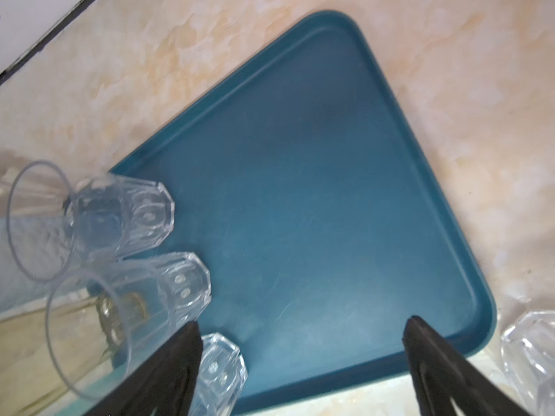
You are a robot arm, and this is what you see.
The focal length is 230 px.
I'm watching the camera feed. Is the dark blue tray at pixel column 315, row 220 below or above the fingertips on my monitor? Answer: above
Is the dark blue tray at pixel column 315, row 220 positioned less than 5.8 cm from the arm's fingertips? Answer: no
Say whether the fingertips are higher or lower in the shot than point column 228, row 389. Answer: higher
